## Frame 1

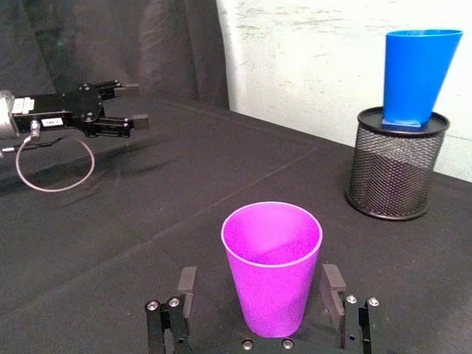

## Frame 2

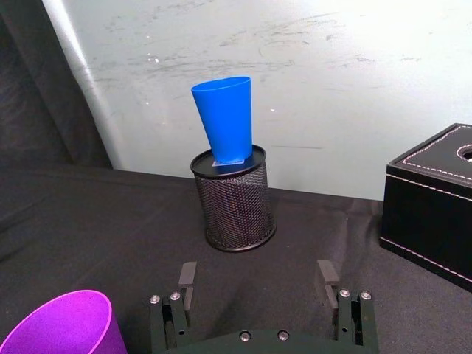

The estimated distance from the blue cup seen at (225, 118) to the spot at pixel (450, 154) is 206 mm.
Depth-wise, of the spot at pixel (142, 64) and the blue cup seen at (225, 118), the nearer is the blue cup seen at (225, 118).
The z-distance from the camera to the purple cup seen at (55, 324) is 191 mm.
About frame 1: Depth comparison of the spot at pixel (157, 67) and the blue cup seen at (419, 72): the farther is the spot at pixel (157, 67).
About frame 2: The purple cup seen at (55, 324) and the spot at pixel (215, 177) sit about 169 mm from each other.
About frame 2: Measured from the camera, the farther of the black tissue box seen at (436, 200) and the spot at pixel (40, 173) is the spot at pixel (40, 173).
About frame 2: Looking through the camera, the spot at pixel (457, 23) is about 438 mm away.
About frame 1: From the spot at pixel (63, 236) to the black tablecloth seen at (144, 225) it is 88 mm.
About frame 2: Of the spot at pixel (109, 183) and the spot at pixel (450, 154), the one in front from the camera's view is the spot at pixel (450, 154).
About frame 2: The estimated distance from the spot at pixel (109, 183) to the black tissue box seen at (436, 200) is 515 mm.
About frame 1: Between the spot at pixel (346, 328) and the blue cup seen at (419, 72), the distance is 243 mm.
